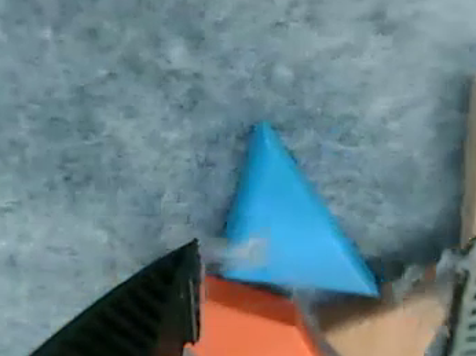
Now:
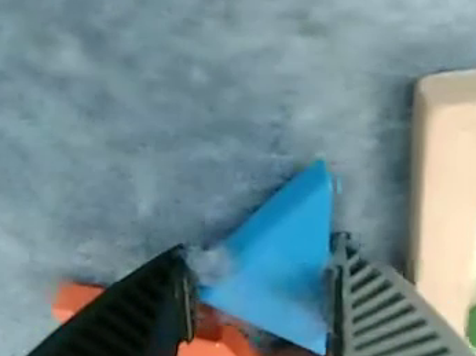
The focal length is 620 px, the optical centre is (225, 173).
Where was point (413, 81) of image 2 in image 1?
[471, 76]
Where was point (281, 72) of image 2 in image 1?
[356, 68]
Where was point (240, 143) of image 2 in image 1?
[315, 134]
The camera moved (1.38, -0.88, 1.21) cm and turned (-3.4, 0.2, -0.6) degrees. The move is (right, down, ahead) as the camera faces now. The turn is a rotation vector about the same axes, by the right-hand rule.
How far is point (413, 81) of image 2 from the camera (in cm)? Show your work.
Same point in image 1: (471, 76)
Lens distortion: small
With the camera's turn undone = (471, 76) rotated by (3.4, -0.2, 0.6) degrees = (472, 41)
Parallax in x = 472 − 413 = 59 px
Pixels from centre = 472 − 225 = 247 px
Depth = (focal length × move right − pixels from centre × move ahead) / parallax = (620 × 1.38 − 247 × 1.21) / 59 = (855.6 − 298.87) / 59 = 556.73 / 59 = 9.4 cm
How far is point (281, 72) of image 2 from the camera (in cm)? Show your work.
Same point in image 1: (356, 68)
Lens distortion: small
With the camera's turn undone = (356, 68) rotated by (3.4, -0.2, 0.6) degrees = (357, 31)
Parallax in x = 357 − 281 = 76 px
Pixels from centre = 357 − 225 = 132 px
Depth = (focal length × move right − pixels from centre × move ahead) / parallax = (620 × 1.38 − 132 × 1.21) / 76 = (855.6 − 159.72) / 76 = 695.88 / 76 = 9.2 cm
